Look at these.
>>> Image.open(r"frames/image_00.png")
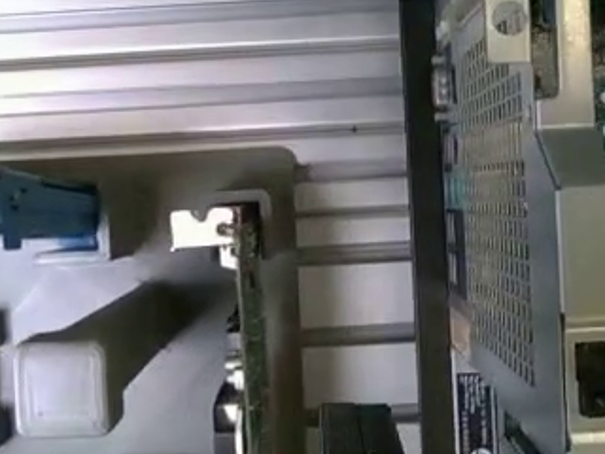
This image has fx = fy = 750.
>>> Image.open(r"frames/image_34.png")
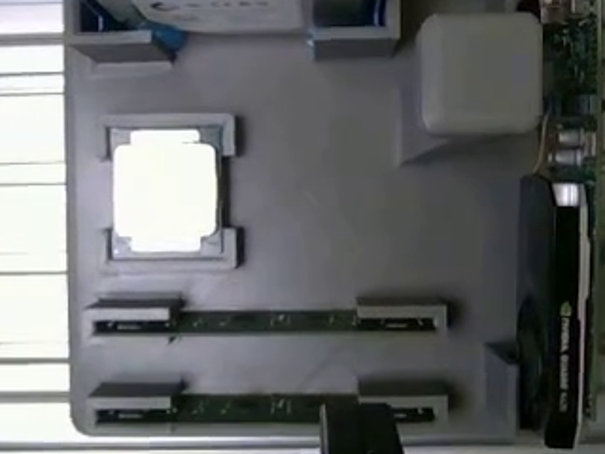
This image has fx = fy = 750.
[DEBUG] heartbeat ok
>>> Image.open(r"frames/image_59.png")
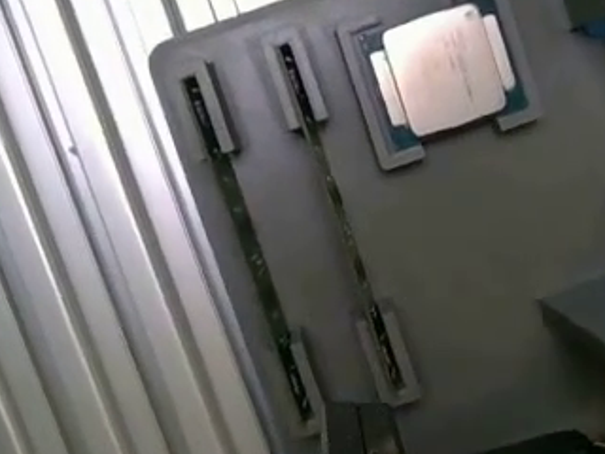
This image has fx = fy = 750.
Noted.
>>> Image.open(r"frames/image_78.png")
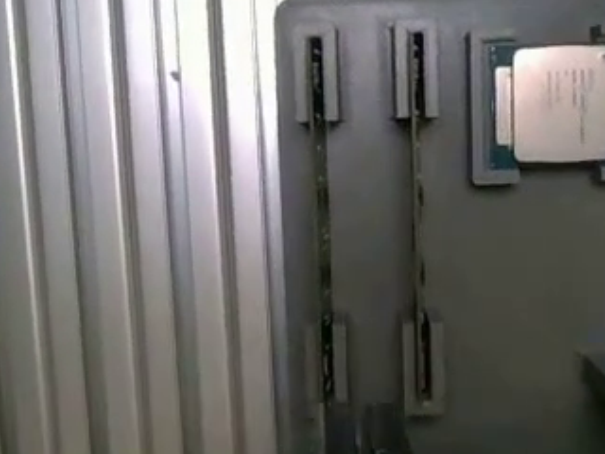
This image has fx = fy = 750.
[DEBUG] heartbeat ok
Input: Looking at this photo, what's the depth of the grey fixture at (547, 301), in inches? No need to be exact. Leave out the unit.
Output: 12
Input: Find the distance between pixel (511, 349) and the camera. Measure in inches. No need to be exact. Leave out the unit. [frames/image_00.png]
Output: 9
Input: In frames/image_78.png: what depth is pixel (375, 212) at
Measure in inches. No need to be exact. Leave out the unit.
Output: 12
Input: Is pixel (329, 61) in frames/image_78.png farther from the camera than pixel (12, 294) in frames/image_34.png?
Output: no
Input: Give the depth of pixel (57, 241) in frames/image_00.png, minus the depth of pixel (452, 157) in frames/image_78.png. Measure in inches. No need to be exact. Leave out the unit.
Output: 2
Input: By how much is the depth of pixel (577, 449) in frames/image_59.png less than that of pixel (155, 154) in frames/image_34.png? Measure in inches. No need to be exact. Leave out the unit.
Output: 2
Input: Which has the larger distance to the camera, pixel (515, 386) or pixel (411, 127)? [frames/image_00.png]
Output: pixel (411, 127)
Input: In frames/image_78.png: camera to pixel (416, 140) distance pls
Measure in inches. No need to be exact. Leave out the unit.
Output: 11
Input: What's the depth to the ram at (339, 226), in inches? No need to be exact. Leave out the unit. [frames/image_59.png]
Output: 12
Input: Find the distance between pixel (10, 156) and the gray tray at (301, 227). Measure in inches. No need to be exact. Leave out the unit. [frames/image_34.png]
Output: 5
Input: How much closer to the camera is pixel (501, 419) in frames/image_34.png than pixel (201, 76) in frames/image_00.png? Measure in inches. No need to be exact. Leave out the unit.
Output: 2
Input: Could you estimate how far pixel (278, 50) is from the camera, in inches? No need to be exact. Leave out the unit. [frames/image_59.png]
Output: 10
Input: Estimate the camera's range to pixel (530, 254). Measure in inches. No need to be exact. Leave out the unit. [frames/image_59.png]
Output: 12
